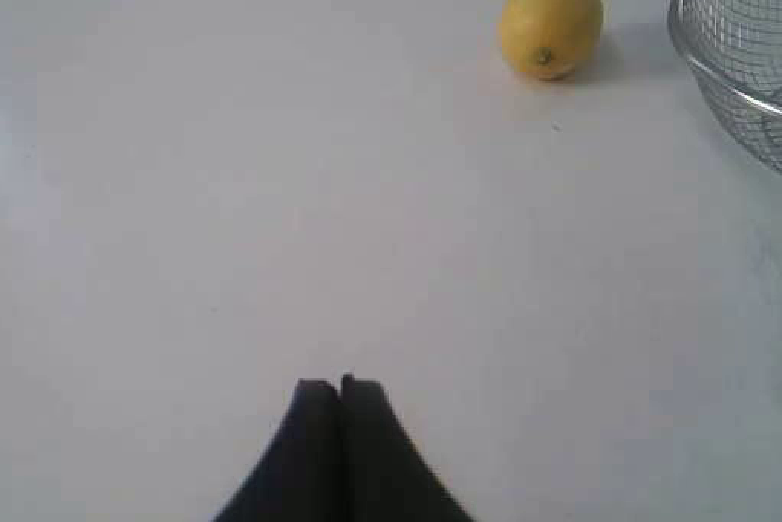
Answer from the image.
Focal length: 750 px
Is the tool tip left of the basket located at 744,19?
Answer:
Yep
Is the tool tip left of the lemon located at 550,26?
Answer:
Yep
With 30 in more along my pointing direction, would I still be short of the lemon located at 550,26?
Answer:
Nope
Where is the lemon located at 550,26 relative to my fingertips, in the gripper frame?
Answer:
The fingertips will meet the lemon located at 550,26 after a gripper-frame move of 0.116 m to the right, 0.034 m up and 0.314 m forward.
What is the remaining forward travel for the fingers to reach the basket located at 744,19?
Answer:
Close to 0.309 m.
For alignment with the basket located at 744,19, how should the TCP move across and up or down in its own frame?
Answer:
Move 0.215 m to the right and 0.038 m up.
